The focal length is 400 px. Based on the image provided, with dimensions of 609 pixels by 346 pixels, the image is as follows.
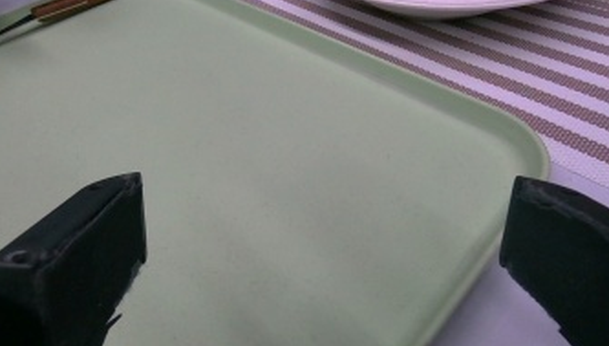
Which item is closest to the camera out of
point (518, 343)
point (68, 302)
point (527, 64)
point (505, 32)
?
point (68, 302)

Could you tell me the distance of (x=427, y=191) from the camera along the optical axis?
17.7cm

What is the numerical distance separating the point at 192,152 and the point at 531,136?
160 mm

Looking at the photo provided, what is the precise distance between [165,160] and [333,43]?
12.4 centimetres

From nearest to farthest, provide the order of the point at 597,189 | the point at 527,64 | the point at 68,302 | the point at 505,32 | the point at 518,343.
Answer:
1. the point at 68,302
2. the point at 518,343
3. the point at 597,189
4. the point at 527,64
5. the point at 505,32

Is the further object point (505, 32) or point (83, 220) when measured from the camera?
point (505, 32)

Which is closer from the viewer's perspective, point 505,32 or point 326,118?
point 326,118

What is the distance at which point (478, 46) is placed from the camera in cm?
25.6

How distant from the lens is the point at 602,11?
0.276 meters

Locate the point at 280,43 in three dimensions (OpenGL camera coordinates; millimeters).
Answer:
(-16, 88, -265)

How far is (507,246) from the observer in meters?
0.090

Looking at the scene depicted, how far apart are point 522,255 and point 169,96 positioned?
0.672ft

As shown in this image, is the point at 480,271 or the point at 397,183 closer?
the point at 480,271

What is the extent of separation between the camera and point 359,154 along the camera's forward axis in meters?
0.194

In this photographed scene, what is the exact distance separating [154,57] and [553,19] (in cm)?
27.2

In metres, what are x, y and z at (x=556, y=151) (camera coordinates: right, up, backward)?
(0.119, 0.011, -0.193)

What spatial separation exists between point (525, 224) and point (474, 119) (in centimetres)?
12.7

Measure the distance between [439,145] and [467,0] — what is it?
149 millimetres

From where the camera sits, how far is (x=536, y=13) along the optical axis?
0.279m

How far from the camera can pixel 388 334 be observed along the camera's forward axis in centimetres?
13.8

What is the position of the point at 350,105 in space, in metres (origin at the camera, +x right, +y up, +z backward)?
(0.025, 0.037, -0.218)

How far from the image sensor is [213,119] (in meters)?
0.217

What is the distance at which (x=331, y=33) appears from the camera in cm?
27.4
